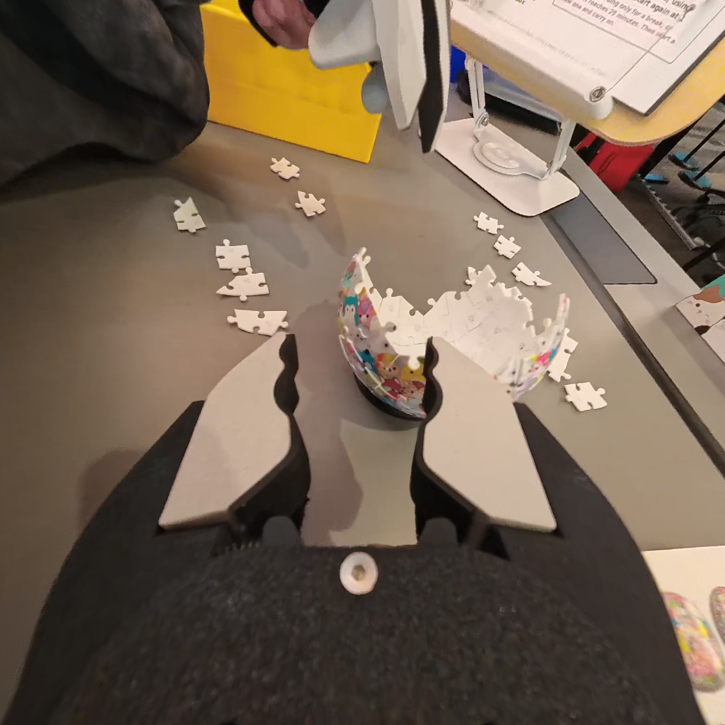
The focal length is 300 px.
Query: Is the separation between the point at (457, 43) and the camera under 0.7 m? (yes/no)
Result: Yes
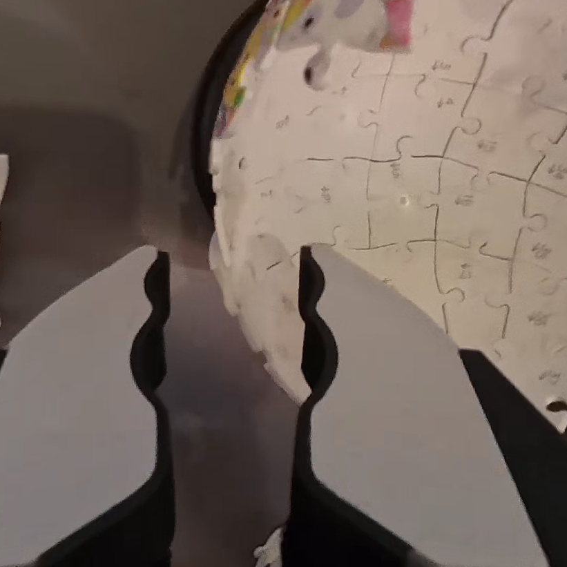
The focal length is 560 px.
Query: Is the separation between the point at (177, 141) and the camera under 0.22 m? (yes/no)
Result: Yes
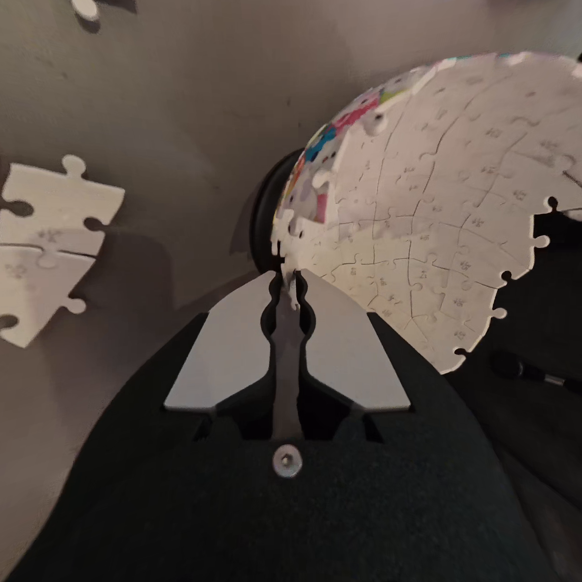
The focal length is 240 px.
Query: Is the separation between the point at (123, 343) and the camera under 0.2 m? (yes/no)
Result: Yes
